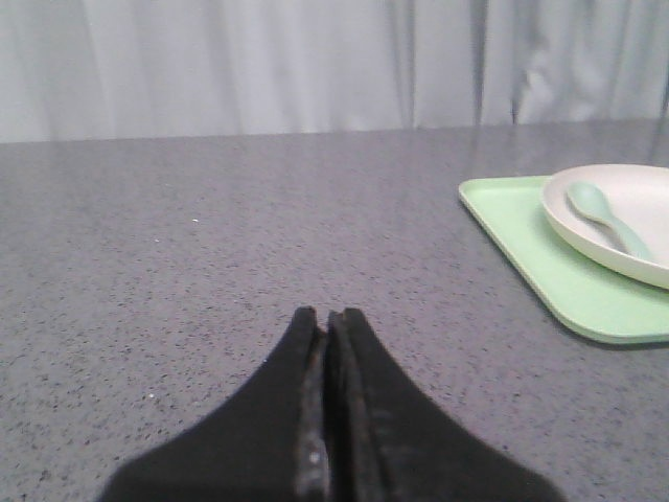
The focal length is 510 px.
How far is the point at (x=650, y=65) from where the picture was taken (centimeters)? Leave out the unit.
78.6
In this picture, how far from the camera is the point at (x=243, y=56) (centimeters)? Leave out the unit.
70.7
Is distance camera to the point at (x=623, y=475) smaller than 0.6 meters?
yep
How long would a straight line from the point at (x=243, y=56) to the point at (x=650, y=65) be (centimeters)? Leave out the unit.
61.2
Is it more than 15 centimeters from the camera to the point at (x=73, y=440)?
yep
